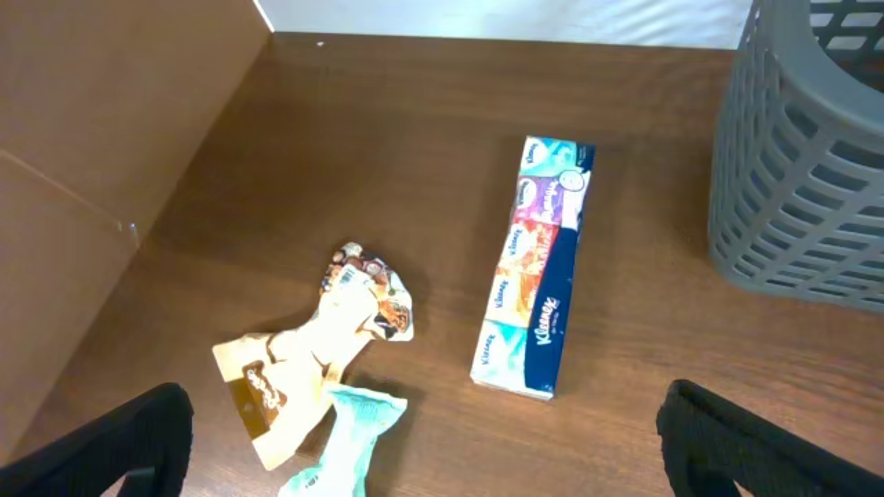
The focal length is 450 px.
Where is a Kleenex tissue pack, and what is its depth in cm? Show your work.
Pixel: (517, 359)
Edges: (500, 258), (572, 273)
Size in pixels = sqrt((572 - 500)^2 + (273 - 258)^2) = 74 px
Real size ≈ 6.9 cm
Distance from the camera = focal length * real size / size in pixels = 450 * 6.9 / 74 = 42.0 cm
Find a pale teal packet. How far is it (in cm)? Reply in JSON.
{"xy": [369, 409], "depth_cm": 42.9}
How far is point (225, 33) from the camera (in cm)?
68.8
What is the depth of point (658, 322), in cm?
43.6
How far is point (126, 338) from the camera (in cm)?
55.3
